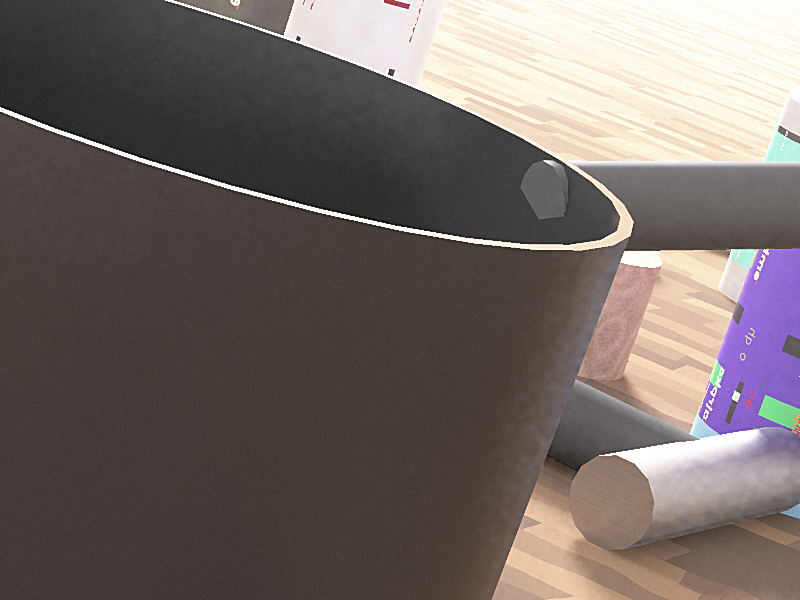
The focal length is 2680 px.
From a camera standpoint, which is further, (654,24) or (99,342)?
(654,24)

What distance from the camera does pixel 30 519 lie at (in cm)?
50.7

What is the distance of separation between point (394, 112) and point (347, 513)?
17.4 centimetres

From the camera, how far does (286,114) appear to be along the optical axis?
0.682m

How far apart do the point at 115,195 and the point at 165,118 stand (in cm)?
19.6

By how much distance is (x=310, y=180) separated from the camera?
0.683m

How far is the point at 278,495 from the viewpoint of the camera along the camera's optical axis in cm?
51.4

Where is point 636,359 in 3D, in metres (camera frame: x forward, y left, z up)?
(0.982, -0.087, -0.022)

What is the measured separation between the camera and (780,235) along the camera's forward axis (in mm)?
660

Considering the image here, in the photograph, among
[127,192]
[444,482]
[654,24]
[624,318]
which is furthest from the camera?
[654,24]

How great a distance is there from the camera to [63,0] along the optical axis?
0.669 m

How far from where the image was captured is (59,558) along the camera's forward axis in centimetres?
50.9

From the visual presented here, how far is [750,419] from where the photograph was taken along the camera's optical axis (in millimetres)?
843

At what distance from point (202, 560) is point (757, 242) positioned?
0.669ft

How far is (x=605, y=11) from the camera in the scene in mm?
2074

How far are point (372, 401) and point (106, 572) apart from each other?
0.060 m

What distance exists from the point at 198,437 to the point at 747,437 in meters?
0.339

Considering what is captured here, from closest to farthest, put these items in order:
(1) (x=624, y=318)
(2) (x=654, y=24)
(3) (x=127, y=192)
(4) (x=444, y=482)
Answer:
(3) (x=127, y=192)
(4) (x=444, y=482)
(1) (x=624, y=318)
(2) (x=654, y=24)

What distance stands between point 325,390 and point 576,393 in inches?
12.01

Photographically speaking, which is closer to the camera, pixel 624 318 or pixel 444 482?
pixel 444 482

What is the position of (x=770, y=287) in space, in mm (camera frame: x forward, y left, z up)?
(841, -117, 4)

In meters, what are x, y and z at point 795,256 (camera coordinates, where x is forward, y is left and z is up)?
(0.834, -0.123, 0.014)
